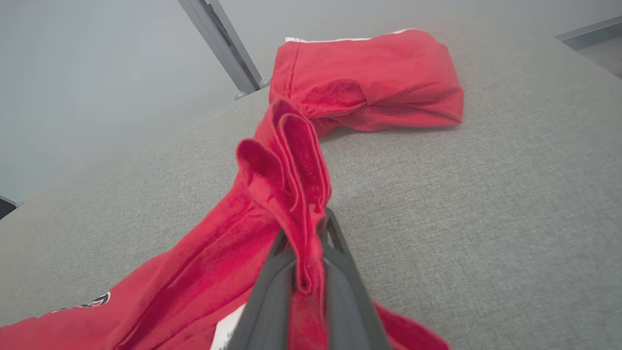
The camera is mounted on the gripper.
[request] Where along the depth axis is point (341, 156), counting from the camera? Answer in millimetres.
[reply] 219 millimetres
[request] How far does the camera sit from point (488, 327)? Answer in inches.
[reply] 4.6 inches
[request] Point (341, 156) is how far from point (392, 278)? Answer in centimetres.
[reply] 10.6 centimetres
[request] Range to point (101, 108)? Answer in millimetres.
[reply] 639 millimetres
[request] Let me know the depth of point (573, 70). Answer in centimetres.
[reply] 20.4 centimetres
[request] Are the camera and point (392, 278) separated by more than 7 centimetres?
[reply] Yes
